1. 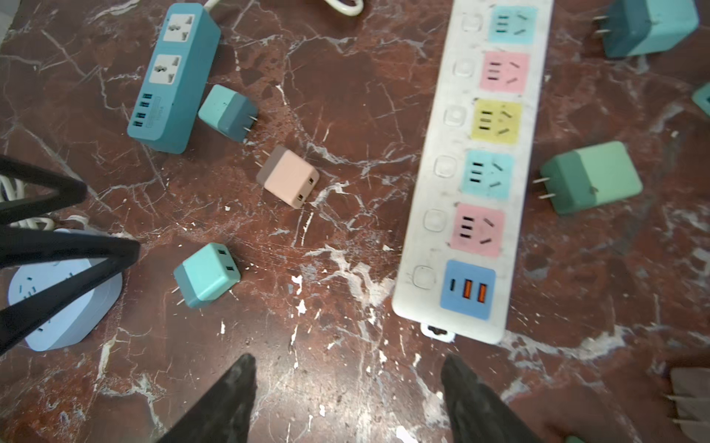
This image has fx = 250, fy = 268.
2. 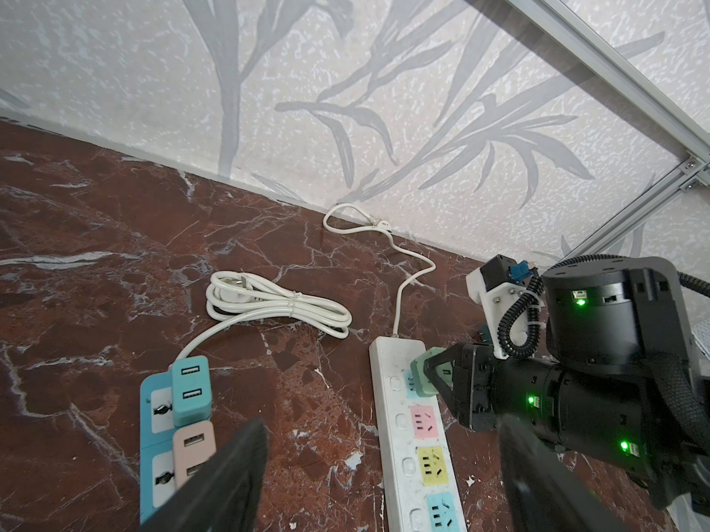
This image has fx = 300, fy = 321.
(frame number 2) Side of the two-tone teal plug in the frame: left.
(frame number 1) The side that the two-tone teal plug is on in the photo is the right.
